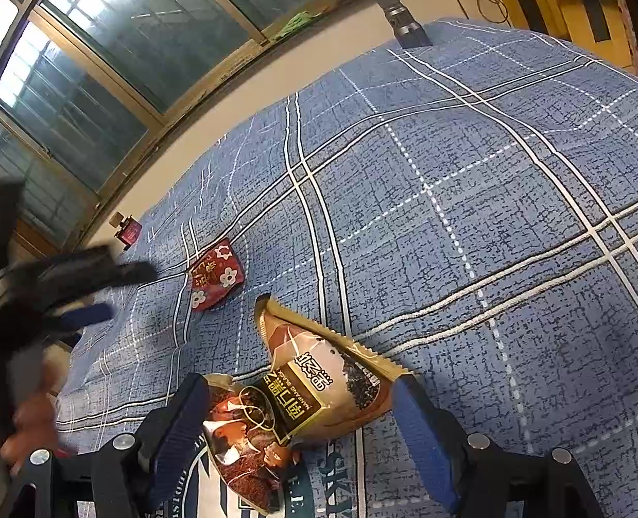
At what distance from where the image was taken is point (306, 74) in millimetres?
1117

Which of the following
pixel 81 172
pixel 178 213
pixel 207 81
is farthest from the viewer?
pixel 81 172

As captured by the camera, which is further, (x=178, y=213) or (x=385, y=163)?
(x=178, y=213)

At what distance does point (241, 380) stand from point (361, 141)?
0.191 m

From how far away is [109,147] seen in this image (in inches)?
55.47

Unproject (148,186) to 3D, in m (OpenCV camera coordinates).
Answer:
(-0.847, -0.386, 1.400)

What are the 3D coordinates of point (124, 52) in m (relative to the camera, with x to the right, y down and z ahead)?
(-0.887, -1.028, 1.062)

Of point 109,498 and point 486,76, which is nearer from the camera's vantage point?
point 109,498

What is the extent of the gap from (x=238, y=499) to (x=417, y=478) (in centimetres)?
9.9

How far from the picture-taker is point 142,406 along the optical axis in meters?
0.233

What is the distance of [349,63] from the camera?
399 mm

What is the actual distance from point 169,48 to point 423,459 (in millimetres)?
1627

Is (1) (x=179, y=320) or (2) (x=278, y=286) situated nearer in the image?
(2) (x=278, y=286)

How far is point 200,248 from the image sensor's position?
0.311 meters

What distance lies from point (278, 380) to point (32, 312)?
0.142 m

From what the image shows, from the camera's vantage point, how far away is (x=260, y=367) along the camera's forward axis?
0.612ft

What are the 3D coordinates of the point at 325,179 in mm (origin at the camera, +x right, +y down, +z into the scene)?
(6, -62, 242)

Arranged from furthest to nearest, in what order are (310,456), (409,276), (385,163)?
(385,163) → (409,276) → (310,456)

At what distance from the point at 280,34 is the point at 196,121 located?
0.525 metres

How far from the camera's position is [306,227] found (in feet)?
0.777

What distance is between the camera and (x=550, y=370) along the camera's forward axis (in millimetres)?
94

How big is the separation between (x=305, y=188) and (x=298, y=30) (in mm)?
1126

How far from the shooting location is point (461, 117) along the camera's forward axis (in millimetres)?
198
